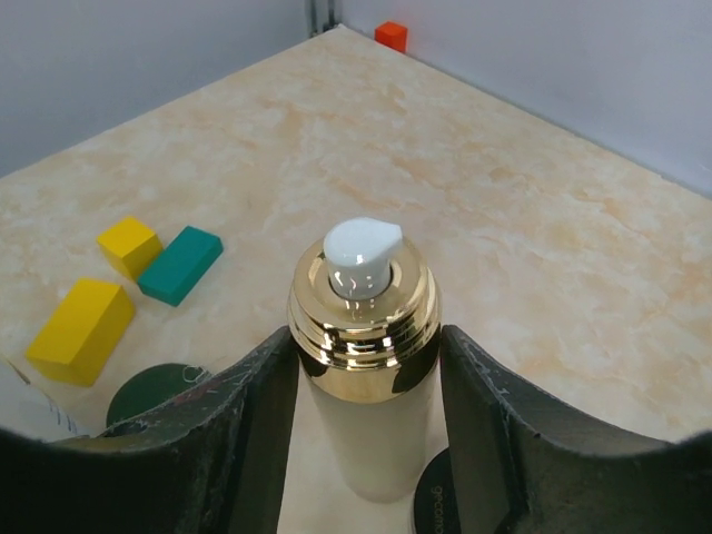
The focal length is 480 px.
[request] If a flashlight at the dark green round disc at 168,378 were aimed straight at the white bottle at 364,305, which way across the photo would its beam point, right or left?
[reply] Right.
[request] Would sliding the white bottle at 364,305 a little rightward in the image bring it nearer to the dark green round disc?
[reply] No.
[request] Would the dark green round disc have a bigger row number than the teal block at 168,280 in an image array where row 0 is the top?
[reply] Yes.
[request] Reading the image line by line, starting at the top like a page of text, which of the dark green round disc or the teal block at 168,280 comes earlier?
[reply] The teal block.
